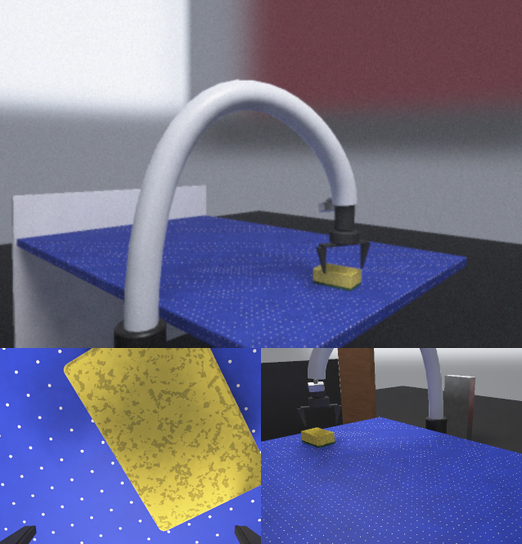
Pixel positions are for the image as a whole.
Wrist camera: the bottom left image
1. Which has the larger distance to the camera, point 198,471 or point 35,441?
A: point 198,471
B: point 35,441
B
2. distance from camera to point 220,480?
A: 73 mm
B: 146 mm
C: 36 mm
D: 294 mm
B
3. Estimate the distance that separates the sponge at 169,424 and point 204,535.
A: 16 mm
B: 100 mm
C: 30 mm
D: 55 mm
B
4. i need the depth for the sponge at 169,424
A: 93 mm
B: 40 mm
C: 61 mm
D: 141 mm
D
5. I'm trying to figure out how much farther back point 204,535 is than point 186,499. Any idea?
A: 17 mm
B: 29 mm
C: 48 mm
C
6. Depth to point 128,415, please.
A: 297 mm
B: 142 mm
C: 68 mm
D: 32 mm
B
